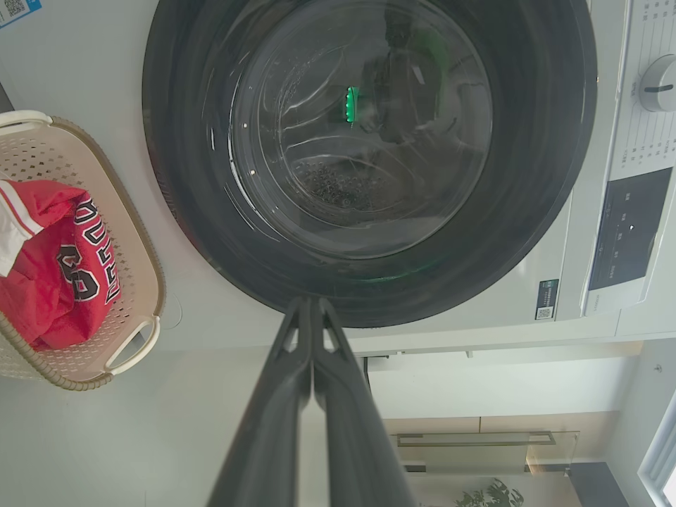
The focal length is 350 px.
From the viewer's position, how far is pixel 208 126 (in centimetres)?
36.7

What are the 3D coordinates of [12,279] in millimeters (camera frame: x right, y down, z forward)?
(-323, 27, 311)

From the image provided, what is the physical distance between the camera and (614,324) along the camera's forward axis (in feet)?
1.502

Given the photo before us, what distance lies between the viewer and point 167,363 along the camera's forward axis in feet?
2.183

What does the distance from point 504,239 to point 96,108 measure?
488 millimetres

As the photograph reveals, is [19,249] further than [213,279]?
No

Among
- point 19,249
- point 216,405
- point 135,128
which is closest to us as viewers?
point 19,249

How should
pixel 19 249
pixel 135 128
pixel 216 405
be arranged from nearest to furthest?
pixel 19 249
pixel 135 128
pixel 216 405

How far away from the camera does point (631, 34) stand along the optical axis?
311mm

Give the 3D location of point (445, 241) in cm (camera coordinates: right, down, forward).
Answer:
(12.4, -1.3, 41.6)

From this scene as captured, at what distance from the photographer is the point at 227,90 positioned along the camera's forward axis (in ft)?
1.197

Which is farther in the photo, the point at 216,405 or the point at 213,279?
the point at 216,405

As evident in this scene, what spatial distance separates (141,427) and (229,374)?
1.154 feet

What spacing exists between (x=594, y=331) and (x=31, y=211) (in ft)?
2.145

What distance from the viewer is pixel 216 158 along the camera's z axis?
0.382m

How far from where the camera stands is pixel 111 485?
491 mm

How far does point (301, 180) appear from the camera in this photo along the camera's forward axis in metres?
0.445

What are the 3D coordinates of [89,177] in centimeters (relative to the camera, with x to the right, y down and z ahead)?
(-30.4, -9.4, 39.7)

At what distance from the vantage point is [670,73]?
1.018ft

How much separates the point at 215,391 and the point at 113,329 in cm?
49.1

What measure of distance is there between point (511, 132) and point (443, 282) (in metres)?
0.177

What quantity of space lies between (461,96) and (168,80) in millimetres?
306

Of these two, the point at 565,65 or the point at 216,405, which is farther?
the point at 216,405
